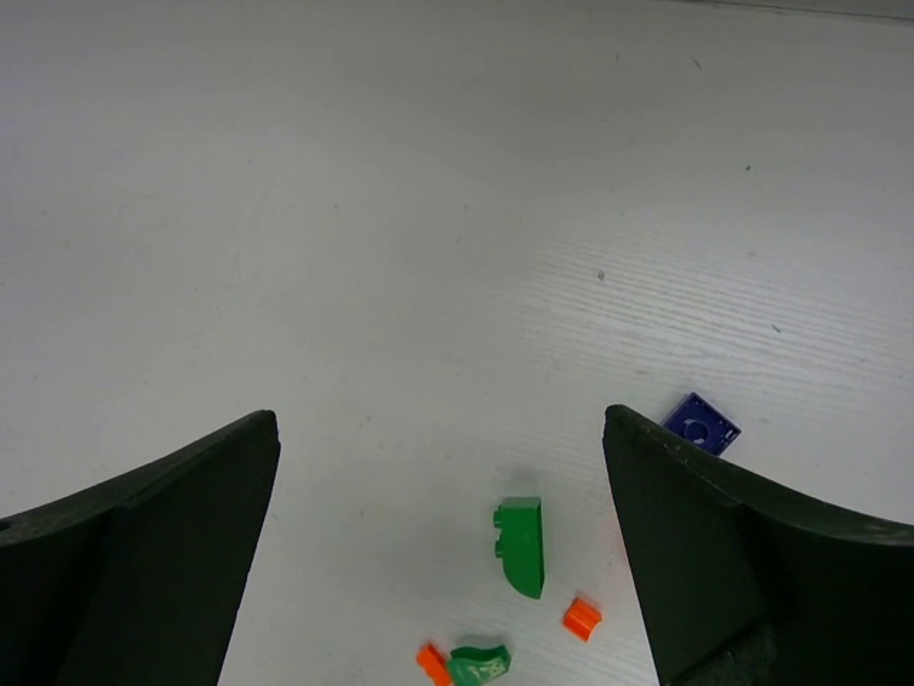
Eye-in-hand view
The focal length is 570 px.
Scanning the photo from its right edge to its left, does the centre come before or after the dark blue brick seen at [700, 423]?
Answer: after
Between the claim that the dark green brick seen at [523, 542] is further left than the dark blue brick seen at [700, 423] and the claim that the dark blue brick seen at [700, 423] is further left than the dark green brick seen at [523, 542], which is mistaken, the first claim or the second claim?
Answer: the second claim
